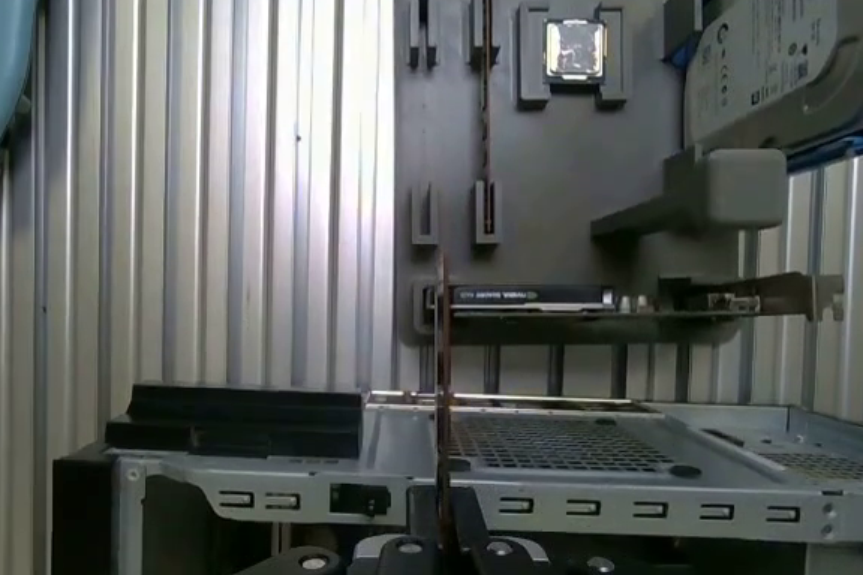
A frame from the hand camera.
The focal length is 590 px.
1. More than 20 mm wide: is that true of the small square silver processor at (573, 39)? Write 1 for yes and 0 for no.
1
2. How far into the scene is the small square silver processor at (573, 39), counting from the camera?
approximately 33.5 cm
